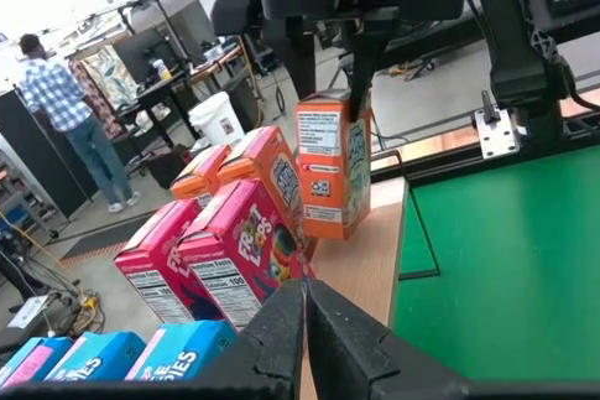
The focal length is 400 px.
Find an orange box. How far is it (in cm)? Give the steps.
Pixel: (333, 138)
Opposite edges: (334, 91), (334, 238)
Apparent size = 238 - 91 = 147 px
Physical size: about 12.5 cm
Distance from the camera = focal length * physical size / apparent size = 400 * 12.5 / 147 = 34.0 cm
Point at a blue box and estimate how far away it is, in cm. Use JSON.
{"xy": [184, 346], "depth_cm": 17.0}
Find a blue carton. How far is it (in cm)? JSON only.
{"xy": [103, 354], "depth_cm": 19.6}
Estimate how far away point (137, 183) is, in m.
5.067
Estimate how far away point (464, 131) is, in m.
0.751
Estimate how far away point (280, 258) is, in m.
0.301
